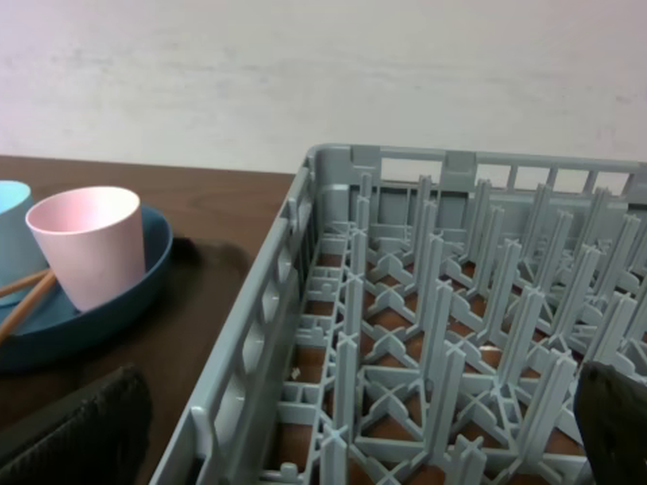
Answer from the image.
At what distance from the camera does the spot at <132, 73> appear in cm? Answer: 59.2 cm.
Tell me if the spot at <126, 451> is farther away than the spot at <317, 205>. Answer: No.
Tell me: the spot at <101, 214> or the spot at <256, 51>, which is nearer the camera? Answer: The spot at <101, 214>.
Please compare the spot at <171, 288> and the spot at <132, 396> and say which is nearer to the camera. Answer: The spot at <132, 396>.
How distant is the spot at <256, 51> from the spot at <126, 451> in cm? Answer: 54.3 cm.
